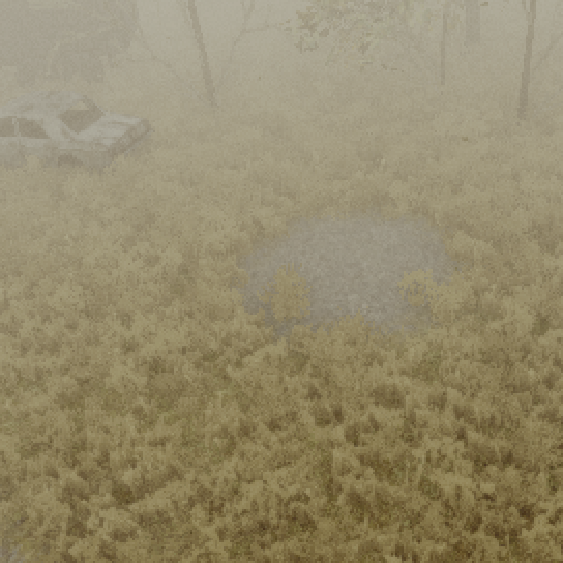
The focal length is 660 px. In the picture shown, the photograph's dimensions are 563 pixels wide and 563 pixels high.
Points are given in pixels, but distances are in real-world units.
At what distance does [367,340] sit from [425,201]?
368 centimetres

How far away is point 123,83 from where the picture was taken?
17386mm

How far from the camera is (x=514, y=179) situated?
12120 millimetres

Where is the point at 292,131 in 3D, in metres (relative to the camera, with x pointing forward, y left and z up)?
(14.03, -0.30, 3.17)

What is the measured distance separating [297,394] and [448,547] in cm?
243

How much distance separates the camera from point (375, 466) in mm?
7150

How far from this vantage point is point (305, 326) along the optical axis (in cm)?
930

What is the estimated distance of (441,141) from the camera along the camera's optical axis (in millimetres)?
13049

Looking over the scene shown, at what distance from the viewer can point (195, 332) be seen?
8794 mm

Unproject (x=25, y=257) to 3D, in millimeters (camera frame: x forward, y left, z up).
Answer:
(11181, 4091, 387)

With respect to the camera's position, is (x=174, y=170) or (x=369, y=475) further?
(x=174, y=170)

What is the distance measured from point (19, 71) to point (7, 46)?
656 millimetres

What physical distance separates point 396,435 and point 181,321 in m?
3.68

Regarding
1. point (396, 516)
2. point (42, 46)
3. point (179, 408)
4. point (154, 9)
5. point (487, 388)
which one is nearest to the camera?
point (396, 516)

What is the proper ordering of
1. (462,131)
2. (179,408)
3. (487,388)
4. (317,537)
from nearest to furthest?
(317,537), (487,388), (179,408), (462,131)

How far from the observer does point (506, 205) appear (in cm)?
1014

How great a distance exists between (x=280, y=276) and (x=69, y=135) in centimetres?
697

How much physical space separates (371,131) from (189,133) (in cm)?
427

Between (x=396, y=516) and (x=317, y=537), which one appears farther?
(x=396, y=516)

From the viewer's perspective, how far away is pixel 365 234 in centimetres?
1110

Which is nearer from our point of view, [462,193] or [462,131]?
[462,193]

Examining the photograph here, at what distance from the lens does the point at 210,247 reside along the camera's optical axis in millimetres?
10657

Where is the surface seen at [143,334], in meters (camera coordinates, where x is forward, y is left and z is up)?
(8.94, 1.78, -0.70)
